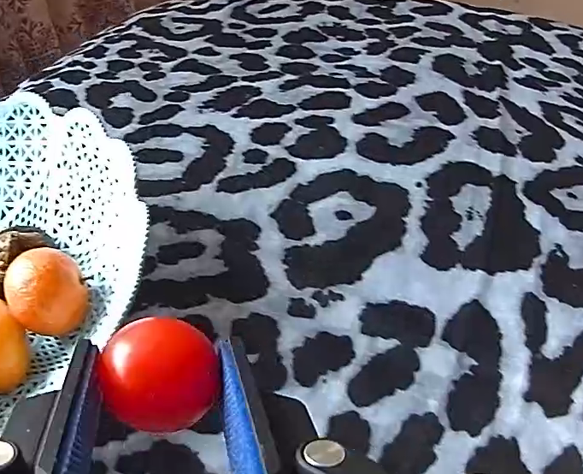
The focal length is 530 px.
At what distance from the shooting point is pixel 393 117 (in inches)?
12.91

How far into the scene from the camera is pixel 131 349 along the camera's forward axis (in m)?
0.110

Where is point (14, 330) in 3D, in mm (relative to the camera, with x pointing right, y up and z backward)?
(-116, -41, -199)

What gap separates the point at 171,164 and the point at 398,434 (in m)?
0.201

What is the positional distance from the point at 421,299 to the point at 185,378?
0.152 metres

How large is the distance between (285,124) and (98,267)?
151 mm

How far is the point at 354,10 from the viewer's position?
17.61 inches

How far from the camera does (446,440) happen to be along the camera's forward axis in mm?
191

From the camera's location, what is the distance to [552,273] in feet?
0.794

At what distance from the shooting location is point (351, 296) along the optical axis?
0.239m

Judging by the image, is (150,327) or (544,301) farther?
(544,301)

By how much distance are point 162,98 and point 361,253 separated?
18.8 cm

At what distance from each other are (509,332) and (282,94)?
8.68 inches

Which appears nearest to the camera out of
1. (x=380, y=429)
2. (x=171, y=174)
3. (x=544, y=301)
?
(x=380, y=429)

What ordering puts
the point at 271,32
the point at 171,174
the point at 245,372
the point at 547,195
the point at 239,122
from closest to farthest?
1. the point at 245,372
2. the point at 547,195
3. the point at 171,174
4. the point at 239,122
5. the point at 271,32

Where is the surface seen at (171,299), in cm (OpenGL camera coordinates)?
(-5.6, -2.9, -24.0)

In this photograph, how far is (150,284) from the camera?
0.247 meters

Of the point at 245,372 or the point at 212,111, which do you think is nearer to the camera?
the point at 245,372

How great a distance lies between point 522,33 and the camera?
16.11 inches

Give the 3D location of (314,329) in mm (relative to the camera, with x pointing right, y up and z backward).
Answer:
(11, -40, -228)

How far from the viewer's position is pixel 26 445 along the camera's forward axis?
0.244 ft

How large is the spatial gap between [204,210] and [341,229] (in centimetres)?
7.4

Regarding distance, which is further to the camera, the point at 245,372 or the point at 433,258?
the point at 433,258
